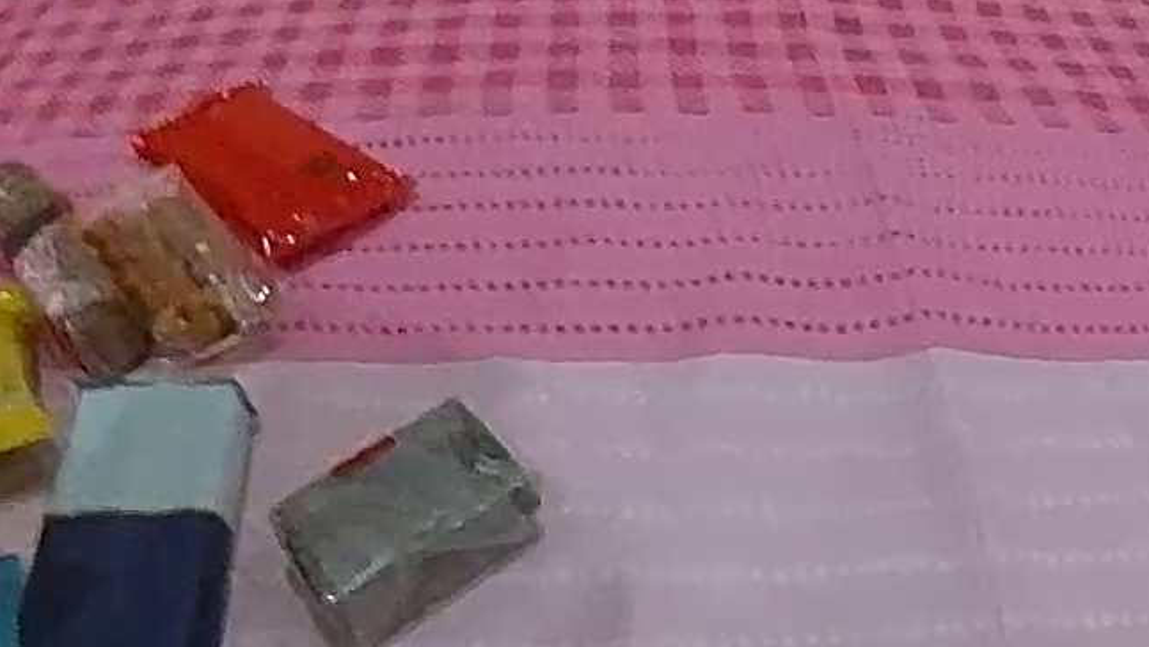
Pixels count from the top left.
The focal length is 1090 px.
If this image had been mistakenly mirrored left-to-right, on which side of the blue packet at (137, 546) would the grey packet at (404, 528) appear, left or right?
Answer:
Left
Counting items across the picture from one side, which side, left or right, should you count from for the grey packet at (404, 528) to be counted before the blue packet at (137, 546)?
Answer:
Right
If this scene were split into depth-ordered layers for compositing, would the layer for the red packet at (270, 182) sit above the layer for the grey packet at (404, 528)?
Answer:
No
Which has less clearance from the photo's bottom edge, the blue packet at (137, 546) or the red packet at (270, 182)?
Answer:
The blue packet
